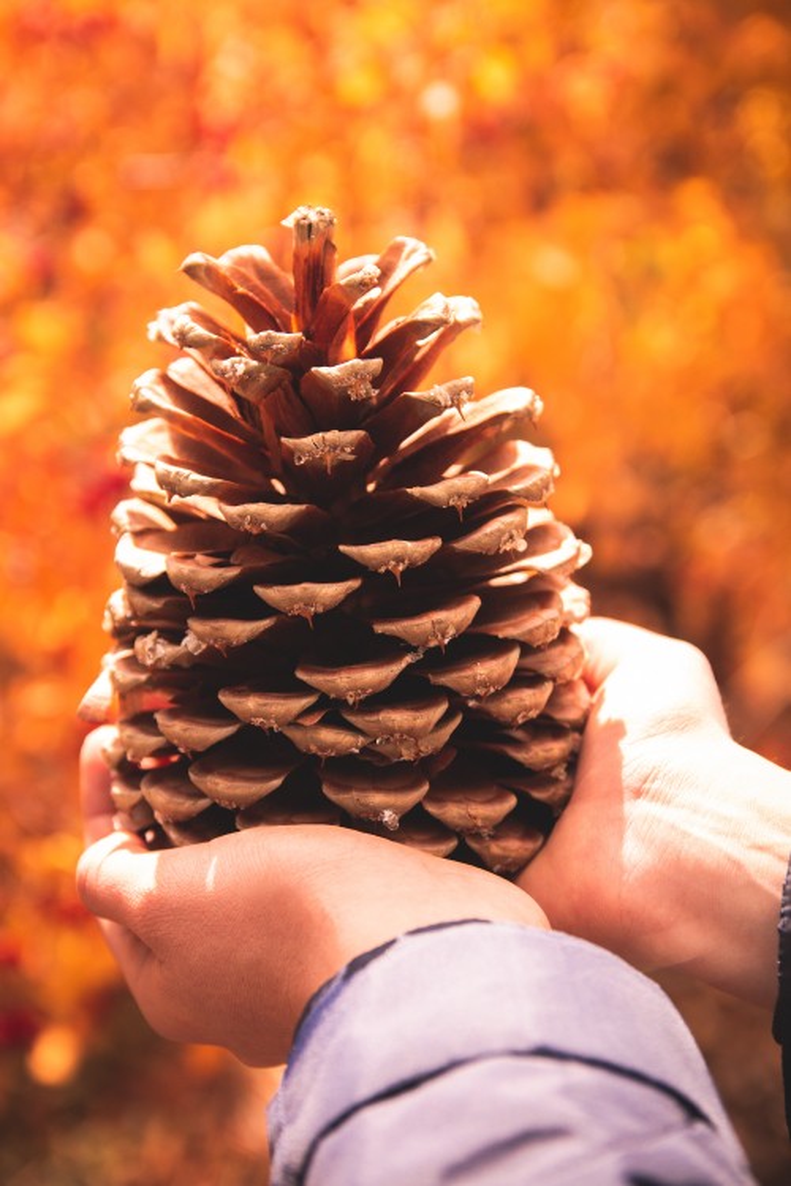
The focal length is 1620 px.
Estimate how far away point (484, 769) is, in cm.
50.7
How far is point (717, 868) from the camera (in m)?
0.494
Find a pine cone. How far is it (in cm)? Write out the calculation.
Pixel: (339, 573)
Opposite edges: (287, 222), (396, 838)
Size in the image = sqrt((396 - 287)^2 + (838 - 222)^2) = 626 px
Real size: about 19.0 cm
Depth = focal length * real size / size in the image = 1620 * 19.0 / 626 = 49.2 cm
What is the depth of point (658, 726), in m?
0.524
